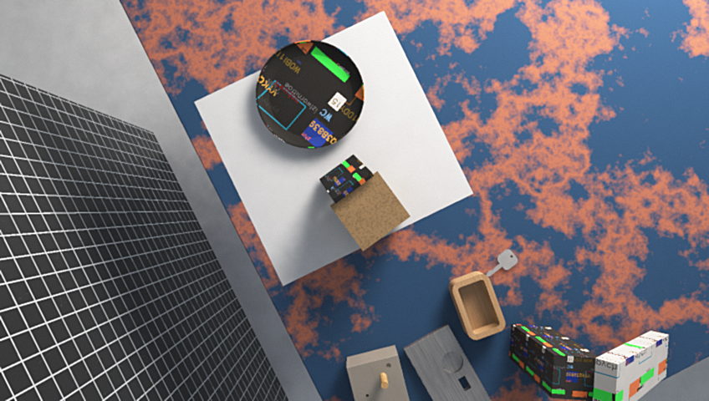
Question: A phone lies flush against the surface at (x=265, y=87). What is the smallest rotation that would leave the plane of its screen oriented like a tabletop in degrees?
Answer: 22

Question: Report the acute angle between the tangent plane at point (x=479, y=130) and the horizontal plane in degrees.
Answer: 0

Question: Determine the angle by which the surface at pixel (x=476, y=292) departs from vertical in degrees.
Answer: 90

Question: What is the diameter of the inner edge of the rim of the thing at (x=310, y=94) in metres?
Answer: 0.169

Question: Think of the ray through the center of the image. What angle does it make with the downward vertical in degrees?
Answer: 1

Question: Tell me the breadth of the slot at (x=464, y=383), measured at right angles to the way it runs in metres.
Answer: 0.012

